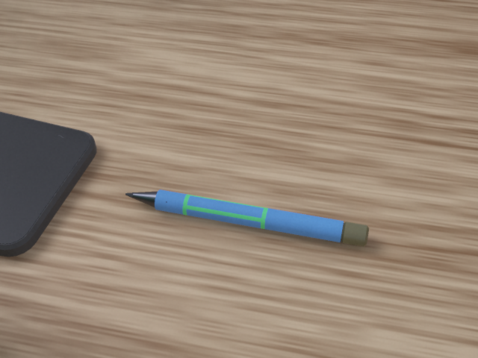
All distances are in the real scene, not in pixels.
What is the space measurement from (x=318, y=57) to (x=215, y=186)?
110 millimetres

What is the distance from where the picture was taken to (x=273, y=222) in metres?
0.269

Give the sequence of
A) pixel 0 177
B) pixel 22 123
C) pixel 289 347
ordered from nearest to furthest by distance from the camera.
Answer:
pixel 289 347 < pixel 0 177 < pixel 22 123

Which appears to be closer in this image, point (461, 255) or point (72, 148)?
point (461, 255)

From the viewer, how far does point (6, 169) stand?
29.3 centimetres

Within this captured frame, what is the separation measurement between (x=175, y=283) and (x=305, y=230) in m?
0.059

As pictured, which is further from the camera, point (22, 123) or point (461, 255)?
point (22, 123)

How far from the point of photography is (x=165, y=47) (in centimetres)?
36.6

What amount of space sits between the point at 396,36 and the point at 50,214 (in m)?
0.218

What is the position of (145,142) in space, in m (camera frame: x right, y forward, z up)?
(-0.046, 0.314, 0.018)

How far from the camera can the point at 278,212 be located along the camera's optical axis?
10.65 inches

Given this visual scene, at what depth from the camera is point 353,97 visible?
0.332 m

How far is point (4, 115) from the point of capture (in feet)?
1.045

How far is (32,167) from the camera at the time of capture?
0.294 metres

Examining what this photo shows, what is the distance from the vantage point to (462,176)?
0.961 feet

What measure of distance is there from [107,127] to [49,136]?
3.0 centimetres

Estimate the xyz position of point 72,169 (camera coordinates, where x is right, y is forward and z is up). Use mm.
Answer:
(-77, 292, 4)

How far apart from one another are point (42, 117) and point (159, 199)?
0.307 feet

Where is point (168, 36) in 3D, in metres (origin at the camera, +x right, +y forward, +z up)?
(-0.041, 0.373, 0.084)

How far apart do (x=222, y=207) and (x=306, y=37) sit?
0.465 ft

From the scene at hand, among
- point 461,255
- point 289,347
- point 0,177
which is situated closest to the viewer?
point 289,347

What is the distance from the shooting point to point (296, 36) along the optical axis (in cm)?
36.9
